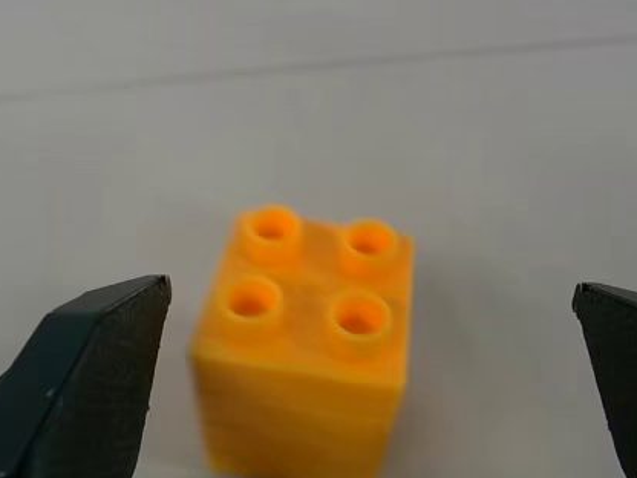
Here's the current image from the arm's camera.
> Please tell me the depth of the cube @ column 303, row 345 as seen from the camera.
3.7in
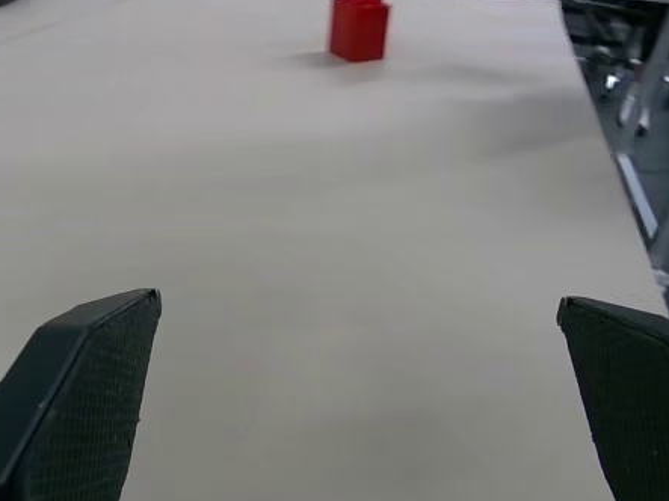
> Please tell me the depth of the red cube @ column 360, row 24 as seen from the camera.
16.7in
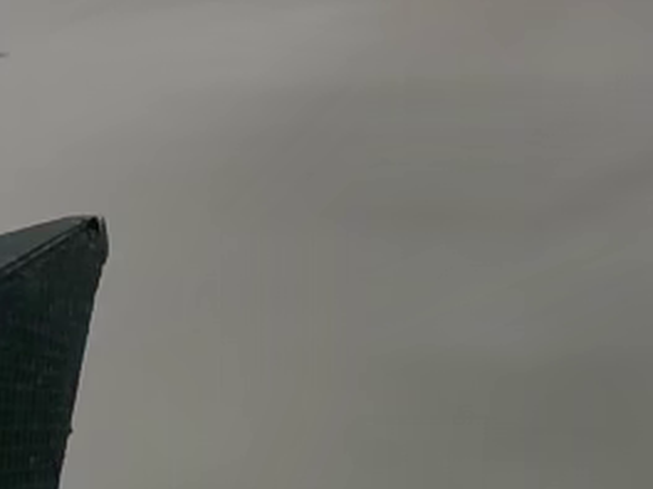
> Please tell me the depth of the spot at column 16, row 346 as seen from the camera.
3.1in
